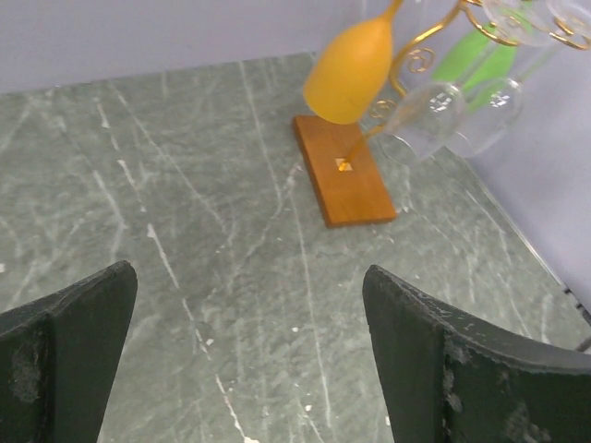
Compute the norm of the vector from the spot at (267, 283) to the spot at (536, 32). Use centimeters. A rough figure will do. 39 centimeters
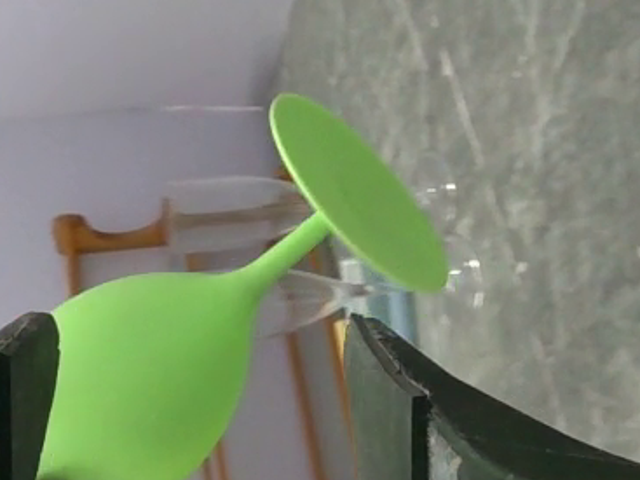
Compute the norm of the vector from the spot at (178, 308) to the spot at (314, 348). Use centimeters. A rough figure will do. 71 centimeters
